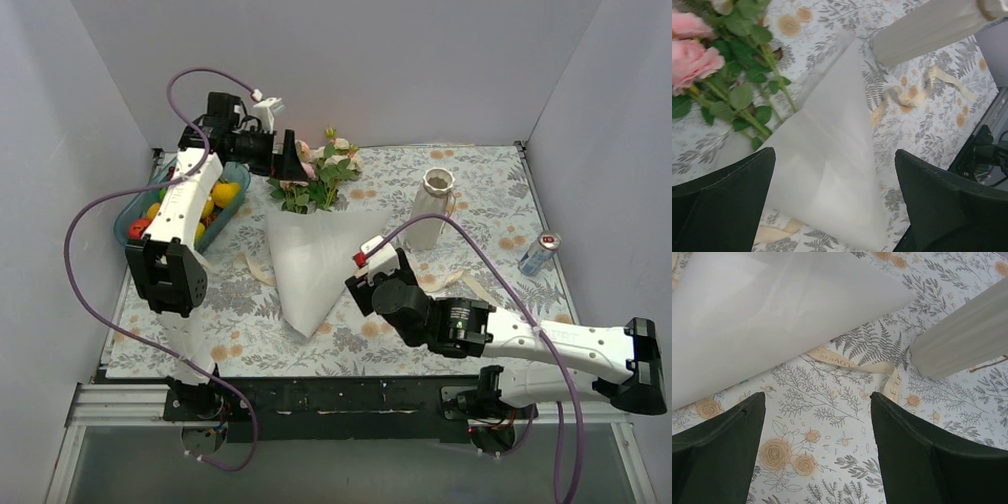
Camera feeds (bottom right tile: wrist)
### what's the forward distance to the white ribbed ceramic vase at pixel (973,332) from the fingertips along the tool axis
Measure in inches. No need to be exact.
about 6 inches

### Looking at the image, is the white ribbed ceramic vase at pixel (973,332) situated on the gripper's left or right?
right

